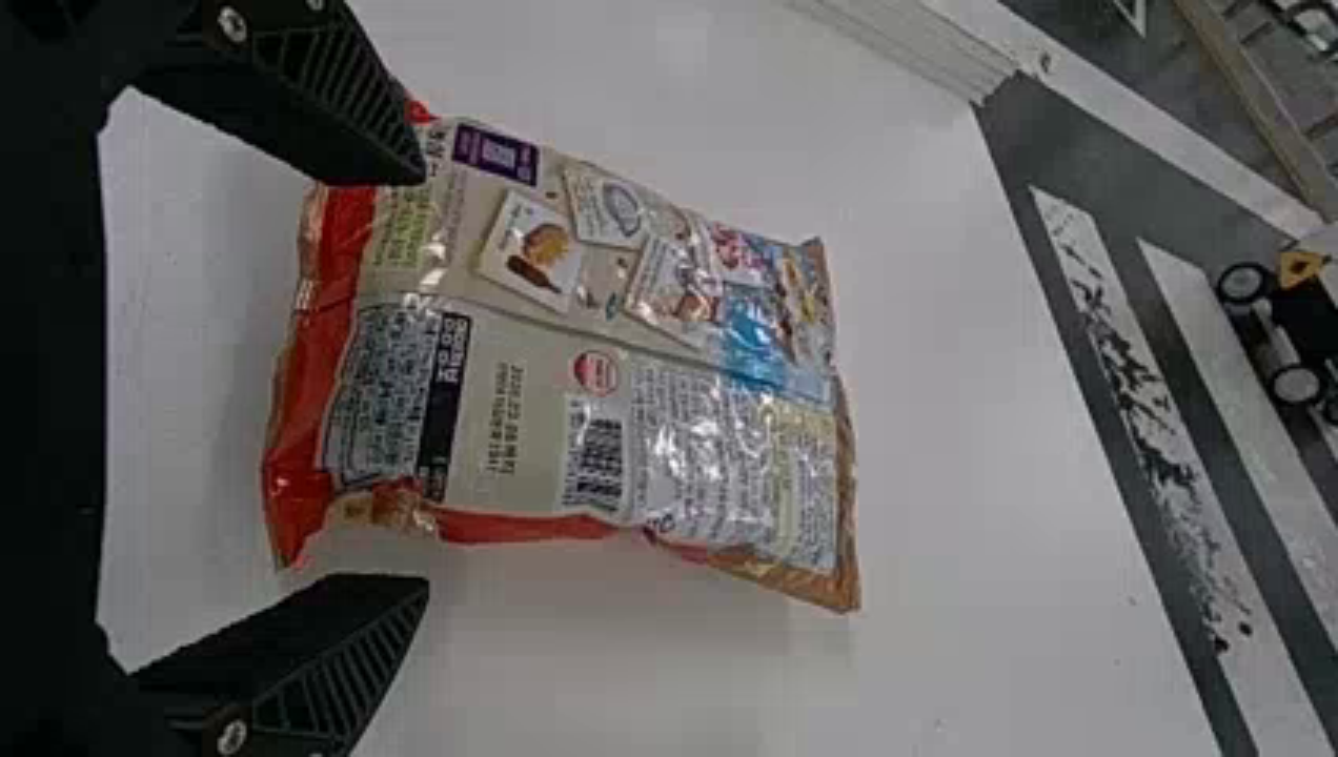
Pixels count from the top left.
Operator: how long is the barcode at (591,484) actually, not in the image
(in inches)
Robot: Roughly 1.1 inches.
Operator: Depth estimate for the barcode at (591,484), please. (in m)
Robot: Roughly 0.198 meters.
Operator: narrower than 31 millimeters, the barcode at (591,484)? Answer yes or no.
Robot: Yes.
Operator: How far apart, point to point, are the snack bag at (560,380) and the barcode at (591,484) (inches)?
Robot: Roughly 1.3 inches.
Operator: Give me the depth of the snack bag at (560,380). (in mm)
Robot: Roughly 209 millimeters.
